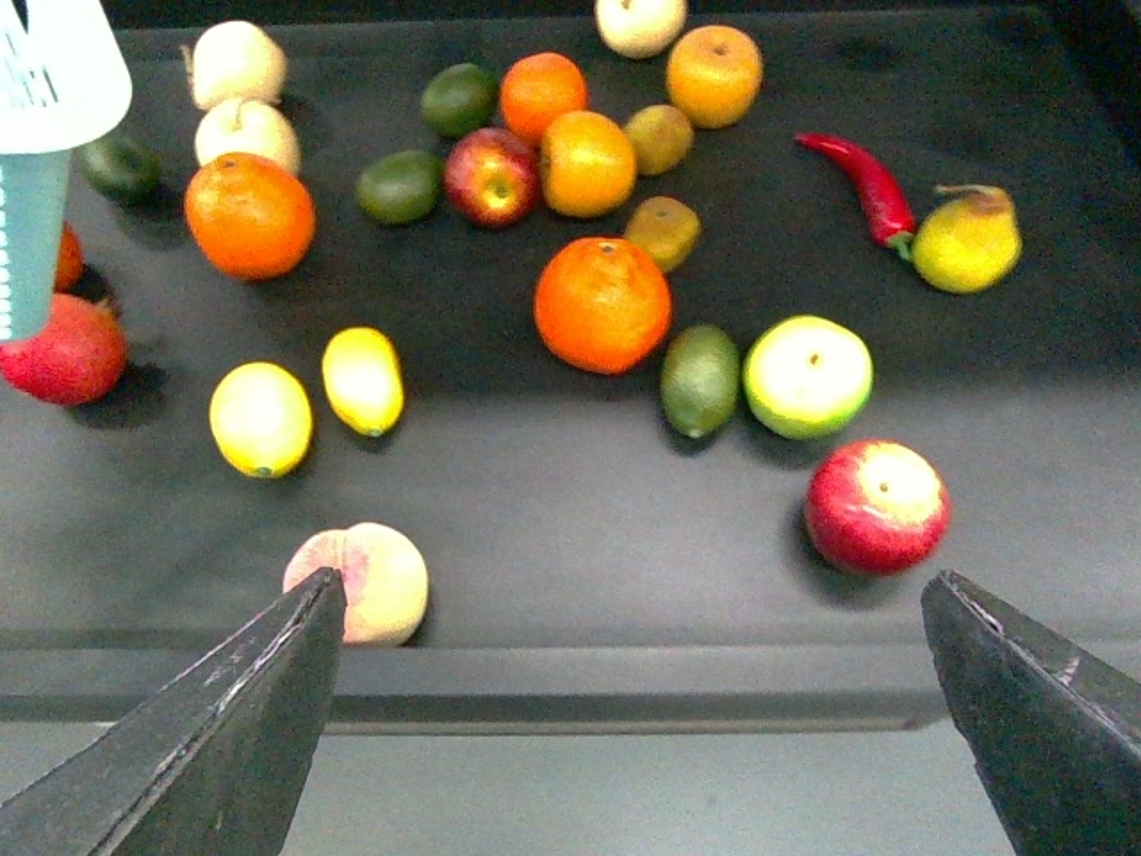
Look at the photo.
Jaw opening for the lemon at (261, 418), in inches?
2.7in
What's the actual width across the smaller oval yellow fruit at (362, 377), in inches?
2.2in
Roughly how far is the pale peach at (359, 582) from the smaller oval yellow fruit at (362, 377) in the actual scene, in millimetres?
157mm
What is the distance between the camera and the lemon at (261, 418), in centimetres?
47.8cm
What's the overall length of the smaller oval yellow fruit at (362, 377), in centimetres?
8.1cm
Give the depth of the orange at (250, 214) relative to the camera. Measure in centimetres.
53.5cm
